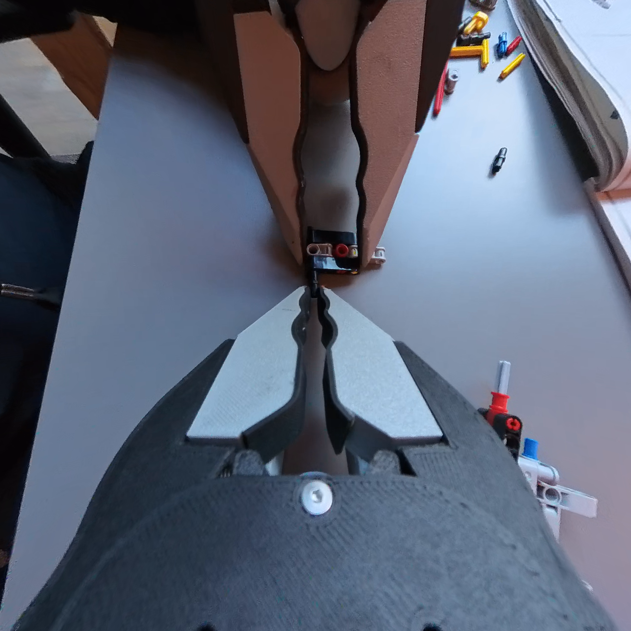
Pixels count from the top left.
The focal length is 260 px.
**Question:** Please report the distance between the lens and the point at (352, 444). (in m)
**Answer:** 0.072

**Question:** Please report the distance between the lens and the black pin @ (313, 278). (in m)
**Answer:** 0.153

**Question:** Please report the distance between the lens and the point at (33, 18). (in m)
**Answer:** 0.255

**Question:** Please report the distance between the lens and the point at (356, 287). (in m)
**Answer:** 0.159

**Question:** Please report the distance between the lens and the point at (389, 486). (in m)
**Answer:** 0.051

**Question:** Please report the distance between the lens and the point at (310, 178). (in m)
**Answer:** 0.179

